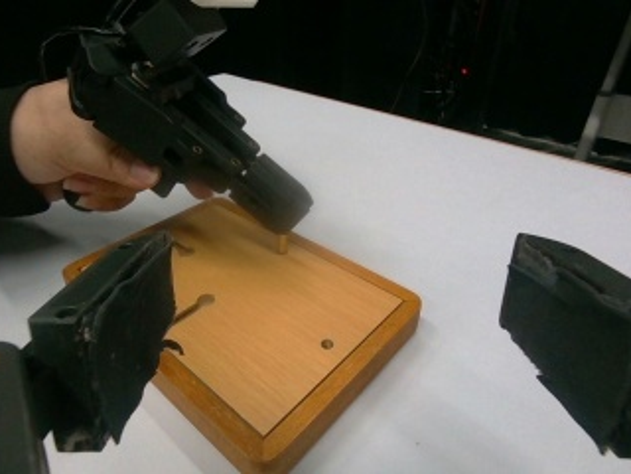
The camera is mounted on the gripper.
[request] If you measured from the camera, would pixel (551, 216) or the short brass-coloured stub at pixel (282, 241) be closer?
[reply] The short brass-coloured stub at pixel (282, 241)
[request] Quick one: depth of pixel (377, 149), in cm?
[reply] About 45.4 centimeters
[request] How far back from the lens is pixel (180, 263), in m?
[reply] About 0.250 meters
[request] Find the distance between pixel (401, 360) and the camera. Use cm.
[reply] About 22.0 centimeters
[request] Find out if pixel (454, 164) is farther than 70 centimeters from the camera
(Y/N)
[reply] N
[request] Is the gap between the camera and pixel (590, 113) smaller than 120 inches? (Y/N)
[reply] Y
